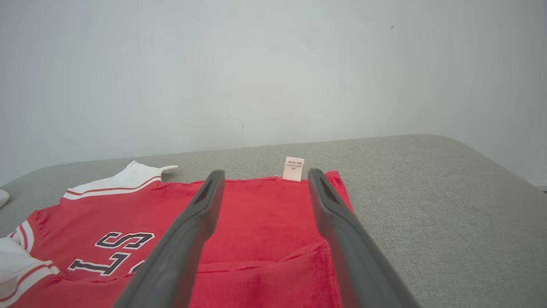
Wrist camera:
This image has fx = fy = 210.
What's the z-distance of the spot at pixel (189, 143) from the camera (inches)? roughly 25.0 inches
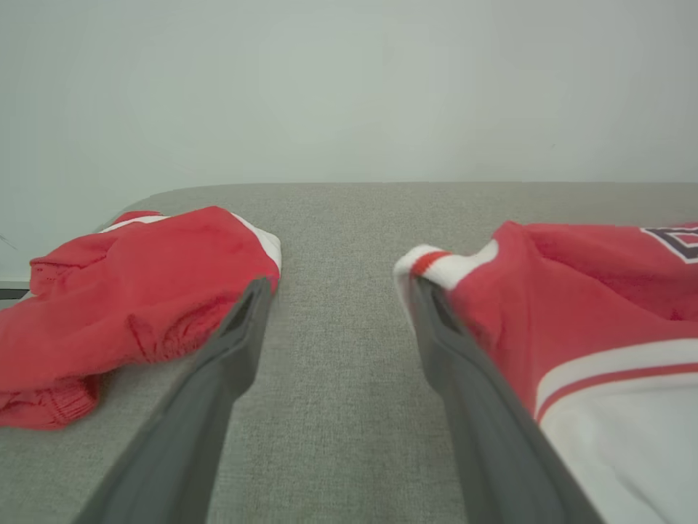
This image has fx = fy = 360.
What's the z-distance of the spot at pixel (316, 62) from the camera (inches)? roughly 20.3 inches
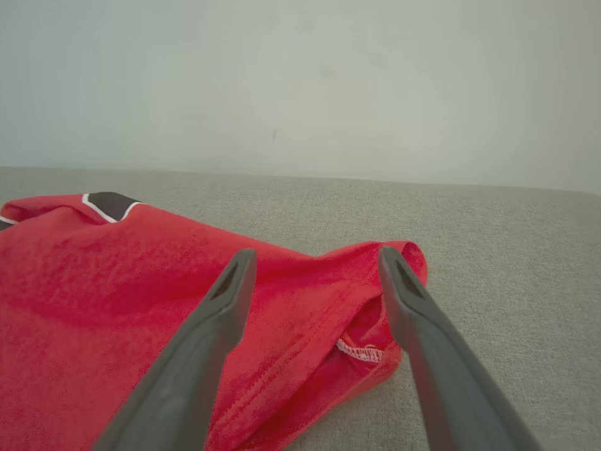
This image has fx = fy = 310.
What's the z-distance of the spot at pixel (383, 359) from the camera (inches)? roughly 5.9 inches
